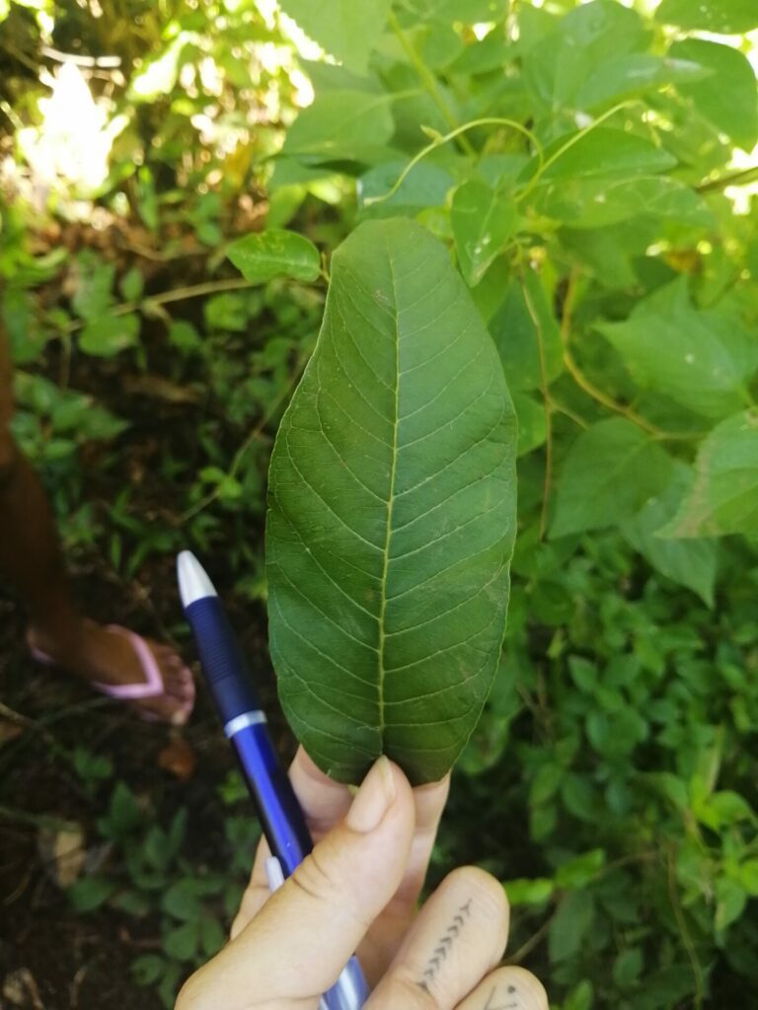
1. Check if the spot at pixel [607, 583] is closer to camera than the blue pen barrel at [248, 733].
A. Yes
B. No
B.
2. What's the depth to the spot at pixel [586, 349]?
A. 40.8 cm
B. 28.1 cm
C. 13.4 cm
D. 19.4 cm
A.
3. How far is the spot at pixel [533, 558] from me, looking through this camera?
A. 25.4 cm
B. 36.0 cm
B.
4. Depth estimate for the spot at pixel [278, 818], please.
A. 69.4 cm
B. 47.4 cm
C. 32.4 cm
C.
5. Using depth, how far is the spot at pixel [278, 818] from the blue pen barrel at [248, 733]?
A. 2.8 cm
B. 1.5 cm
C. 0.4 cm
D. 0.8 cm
A.
